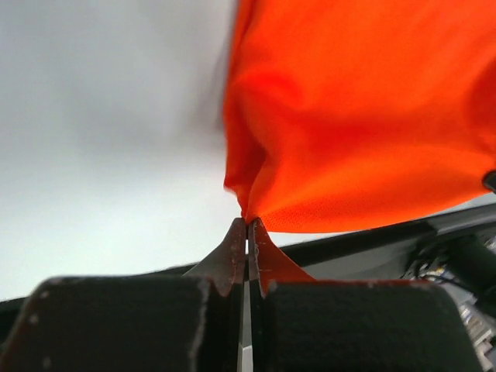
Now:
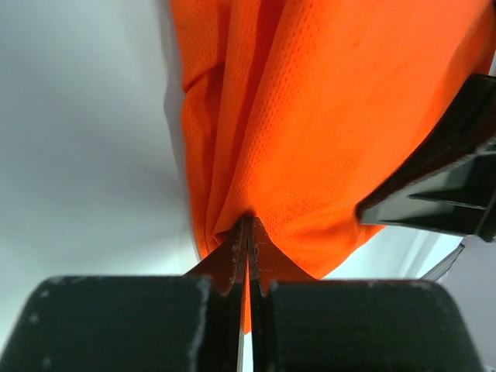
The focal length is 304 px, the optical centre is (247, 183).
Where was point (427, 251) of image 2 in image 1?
out of view
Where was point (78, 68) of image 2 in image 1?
out of view
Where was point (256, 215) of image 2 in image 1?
moved
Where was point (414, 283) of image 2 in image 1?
on the gripper
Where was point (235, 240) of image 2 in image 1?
on the gripper
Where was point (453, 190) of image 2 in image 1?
out of view
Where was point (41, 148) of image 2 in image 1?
out of view
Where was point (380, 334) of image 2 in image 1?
on the gripper
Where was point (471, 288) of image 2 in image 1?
out of view
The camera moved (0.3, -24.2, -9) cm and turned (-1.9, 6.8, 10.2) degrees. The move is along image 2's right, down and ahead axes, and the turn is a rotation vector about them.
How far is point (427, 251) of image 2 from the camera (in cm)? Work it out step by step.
Match in image 1: out of view, so can't triangulate
Depth by eye ≈ 50.1 cm
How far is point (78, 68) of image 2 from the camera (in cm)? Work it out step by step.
Match in image 1: out of view, so can't triangulate
Depth by eye ≈ 8.7 cm
